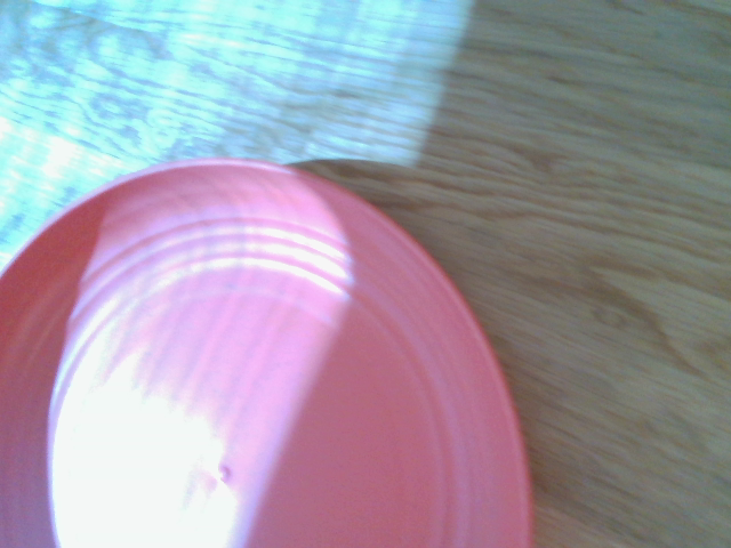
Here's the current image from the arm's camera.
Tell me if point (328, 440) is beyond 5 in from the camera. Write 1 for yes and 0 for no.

1

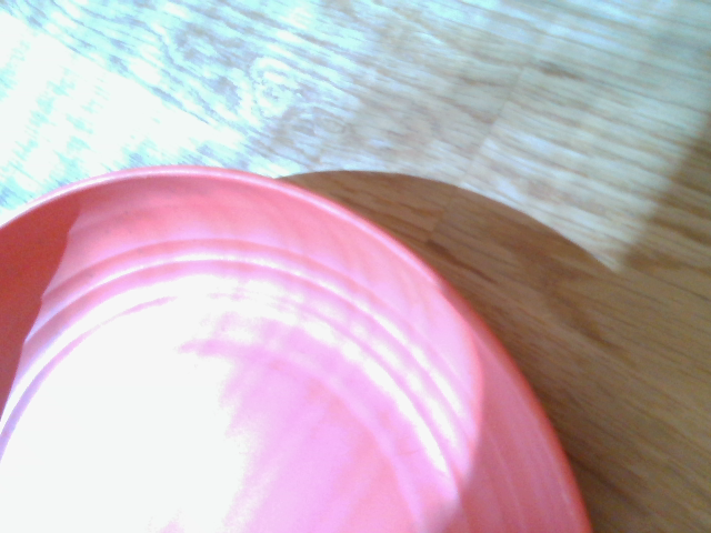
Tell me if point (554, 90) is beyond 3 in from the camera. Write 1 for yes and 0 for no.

1

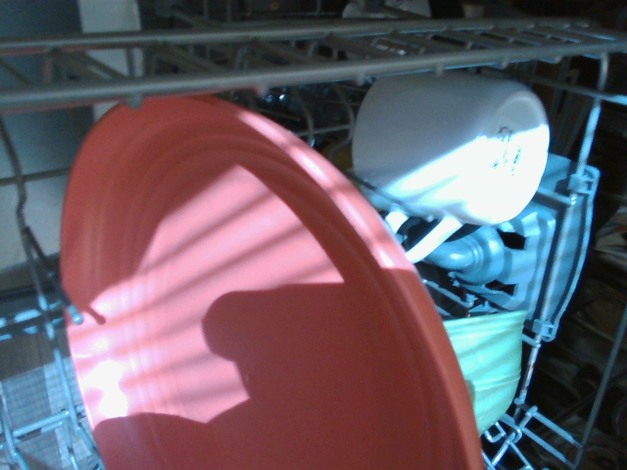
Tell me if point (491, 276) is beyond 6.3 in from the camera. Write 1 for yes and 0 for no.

1

